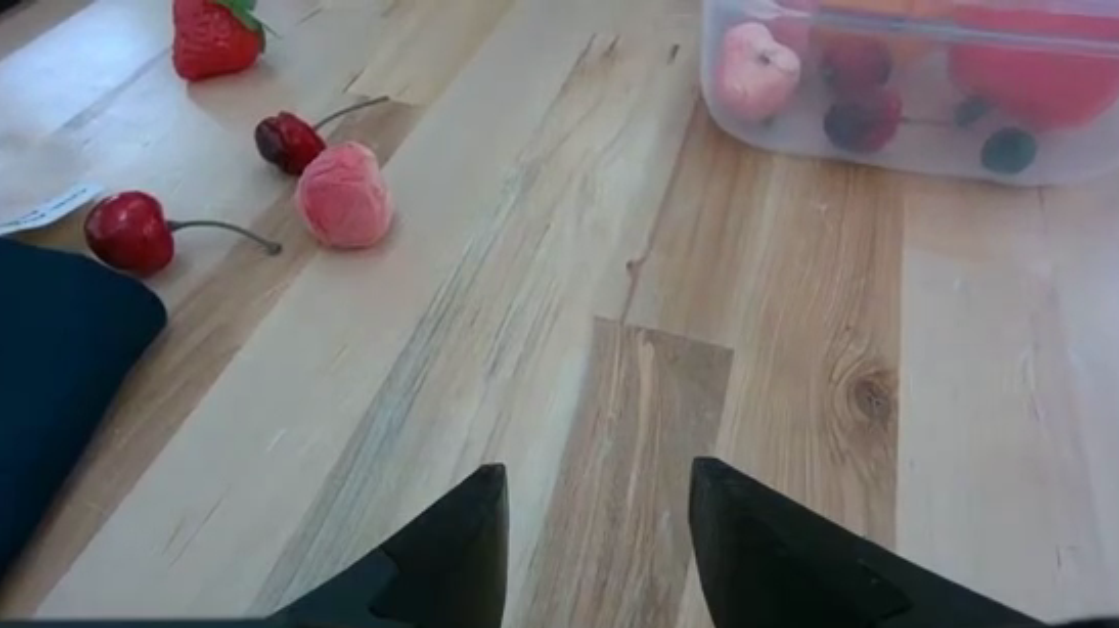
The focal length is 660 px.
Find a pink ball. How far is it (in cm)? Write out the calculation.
Position in the image: (344, 197)
Edges: (324, 152), (362, 247)
Span in the image = sqrt((362 - 324)^2 + (247 - 152)^2) = 102 px
Actual span ≈ 3.0 cm
Distance = focal length * actual span / span in the image = 660 * 3.0 / 102 = 19.4 cm
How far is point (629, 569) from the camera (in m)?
0.147
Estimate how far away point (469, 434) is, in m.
0.168
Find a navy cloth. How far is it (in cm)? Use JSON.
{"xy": [17, 328], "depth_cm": 16.7}
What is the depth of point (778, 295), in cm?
19.7
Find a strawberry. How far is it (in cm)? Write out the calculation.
Position in the image: (221, 48)
Edges: (174, 39), (264, 39)
Span in the image = 264 - 174 = 90 px
Actual span ≈ 3.4 cm
Distance = focal length * actual span / span in the image = 660 * 3.4 / 90 = 24.9 cm
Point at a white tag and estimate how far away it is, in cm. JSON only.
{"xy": [21, 223], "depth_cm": 20.4}
